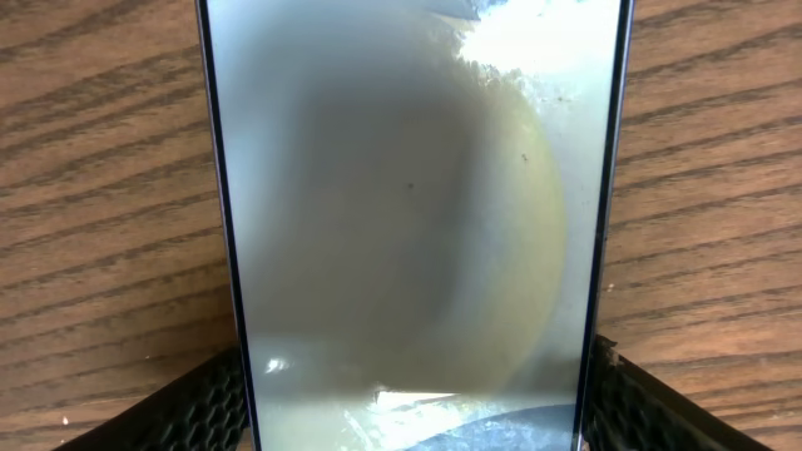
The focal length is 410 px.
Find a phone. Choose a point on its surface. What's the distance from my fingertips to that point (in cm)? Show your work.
Where the fingertips would meet: pixel (398, 370), depth: about 9.5 cm
Phone: pixel (416, 114), depth: about 7.6 cm
Forward = object depth - fingertip depth = 7.6 - 9.5 = -1.9 cm
Right of the fingertips: about 0.4 cm
Down from the fingertips: about -5.4 cm
Total distance = sqrt(forward^2 + right^2 + down^2) = sqrt((-1.9)^2 + 0.4^2 + (-5.4)^2) = 5.7 cm
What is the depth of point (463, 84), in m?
0.07
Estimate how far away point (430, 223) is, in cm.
8.1
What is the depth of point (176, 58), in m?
0.08
